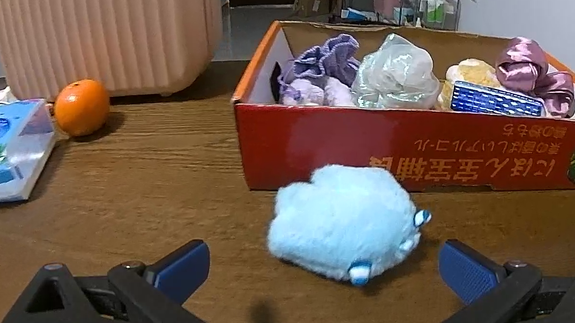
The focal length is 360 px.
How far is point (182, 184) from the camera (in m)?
0.265
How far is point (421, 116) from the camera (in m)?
0.222
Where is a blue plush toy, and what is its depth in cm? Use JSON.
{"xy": [343, 222], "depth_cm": 18.8}
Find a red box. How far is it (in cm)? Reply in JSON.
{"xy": [429, 143], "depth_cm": 23.5}
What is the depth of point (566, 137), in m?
0.231
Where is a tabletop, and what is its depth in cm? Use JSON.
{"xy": [144, 169], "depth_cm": 27.8}
